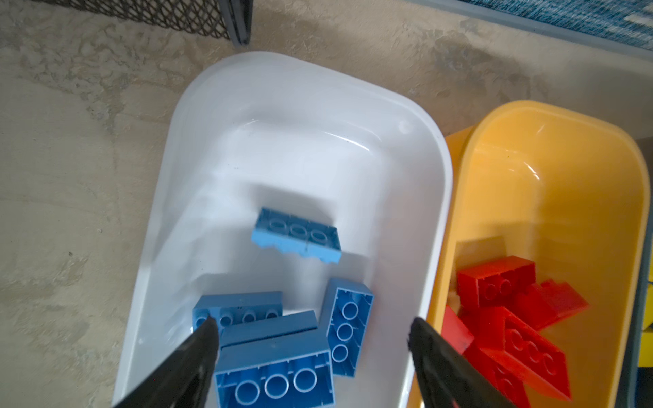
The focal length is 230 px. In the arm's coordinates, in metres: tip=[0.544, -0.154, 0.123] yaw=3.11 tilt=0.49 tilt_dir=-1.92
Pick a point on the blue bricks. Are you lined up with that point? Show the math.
Blue bricks: at (275, 371)
Going straight down, the gripper lands at: (292, 261)
Offset right in the picture ≈ -0.014 m
Offset up in the picture ≈ -0.039 m
Picture right, in the arm's axes = (cos(yaw), sin(yaw)) = (cos(3.11), sin(3.11)) = (-1.000, 0.032)
Picture up, in the arm's axes = (-sin(yaw), cos(yaw)) = (-0.032, -1.000)
Move = offset right × picture right + offset up × picture up = -0.014 × (-1.000, 0.032) + (-0.039) × (-0.032, -1.000) = (0.015, 0.039) m
Goal = tip + move = (0.544, -0.154) + (0.015, 0.039) = (0.559, -0.115) m
Distance to move = √(0.015² + 0.039²) = 0.042 m
Lined up (within 0.02 m)? 0.042 ≥ 0.02, so no
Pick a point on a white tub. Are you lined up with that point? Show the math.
White tub: at (269, 58)
Going straight down, the gripper lands at: (292, 261)
Offset right in the picture ≈ -0.018 m
Offset up in the picture ≈ 0.118 m
Picture right, in the arm's axes = (cos(yaw), sin(yaw)) = (cos(3.11), sin(3.11)) = (-1.000, 0.032)
Picture up, in the arm's axes = (-sin(yaw), cos(yaw)) = (-0.032, -1.000)
Move = offset right × picture right + offset up × picture up = -0.018 × (-1.000, 0.032) + 0.118 × (-0.032, -1.000) = (0.014, -0.119) m
Goal = tip + move = (0.544, -0.154) + (0.014, -0.119) = (0.558, -0.273) m
Distance to move = √(0.014² + (-0.119)²) = 0.120 m
Lined up (within 0.02 m)? 0.120 ≥ 0.02, so no
